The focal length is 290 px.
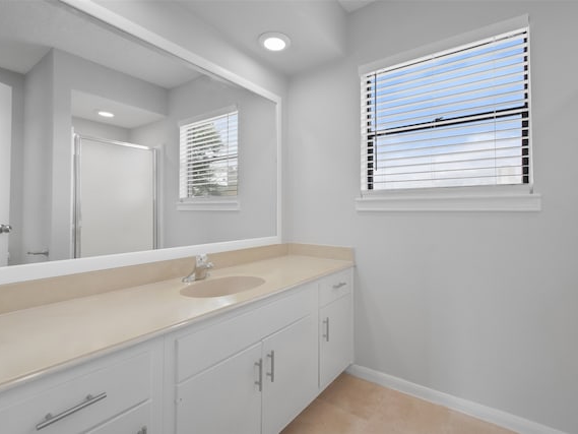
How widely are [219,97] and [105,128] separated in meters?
0.76

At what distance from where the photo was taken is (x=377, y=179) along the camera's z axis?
201 centimetres

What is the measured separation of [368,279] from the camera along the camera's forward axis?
2015mm

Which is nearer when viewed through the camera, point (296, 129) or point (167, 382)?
point (167, 382)

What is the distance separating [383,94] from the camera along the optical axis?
198 centimetres

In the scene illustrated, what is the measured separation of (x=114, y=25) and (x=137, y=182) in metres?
0.73

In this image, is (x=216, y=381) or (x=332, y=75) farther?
(x=332, y=75)

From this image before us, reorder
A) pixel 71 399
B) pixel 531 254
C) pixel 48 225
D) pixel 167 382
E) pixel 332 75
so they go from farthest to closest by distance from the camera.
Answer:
pixel 332 75 > pixel 531 254 > pixel 48 225 > pixel 167 382 > pixel 71 399

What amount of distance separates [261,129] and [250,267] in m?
1.04

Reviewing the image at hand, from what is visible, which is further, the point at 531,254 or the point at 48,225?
the point at 531,254

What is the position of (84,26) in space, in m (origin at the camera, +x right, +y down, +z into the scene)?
(-0.89, -0.83, 1.30)

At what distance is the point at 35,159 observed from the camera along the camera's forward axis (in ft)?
3.87

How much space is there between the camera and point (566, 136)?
1359mm

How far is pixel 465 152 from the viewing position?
1658 mm

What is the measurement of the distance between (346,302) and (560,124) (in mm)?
1547

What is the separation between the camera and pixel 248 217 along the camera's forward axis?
6.91ft

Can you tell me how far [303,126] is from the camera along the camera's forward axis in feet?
7.63

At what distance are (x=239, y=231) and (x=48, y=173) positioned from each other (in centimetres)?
107

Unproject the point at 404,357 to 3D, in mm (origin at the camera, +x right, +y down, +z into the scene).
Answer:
(766, 923, 1868)

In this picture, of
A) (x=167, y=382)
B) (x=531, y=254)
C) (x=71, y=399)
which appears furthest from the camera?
(x=531, y=254)

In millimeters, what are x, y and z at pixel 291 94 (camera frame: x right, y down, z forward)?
(23, -1020, 2400)

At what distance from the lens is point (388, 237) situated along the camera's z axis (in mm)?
1920

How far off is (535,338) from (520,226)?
1.94ft
